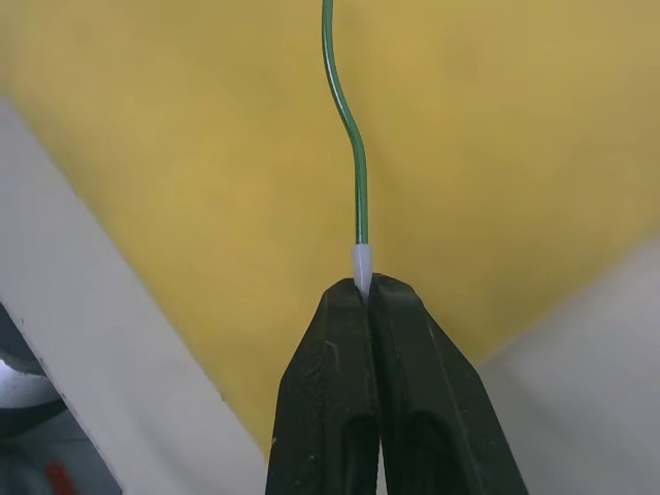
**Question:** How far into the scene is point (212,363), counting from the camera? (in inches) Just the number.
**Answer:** 5.3

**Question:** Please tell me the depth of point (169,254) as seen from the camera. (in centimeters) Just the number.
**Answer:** 13.8

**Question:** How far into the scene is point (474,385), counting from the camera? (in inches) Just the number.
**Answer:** 2.5

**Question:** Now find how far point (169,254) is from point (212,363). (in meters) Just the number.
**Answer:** 0.040

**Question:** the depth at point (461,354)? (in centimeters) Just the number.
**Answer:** 6.9

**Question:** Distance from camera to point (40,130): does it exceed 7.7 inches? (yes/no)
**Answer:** no

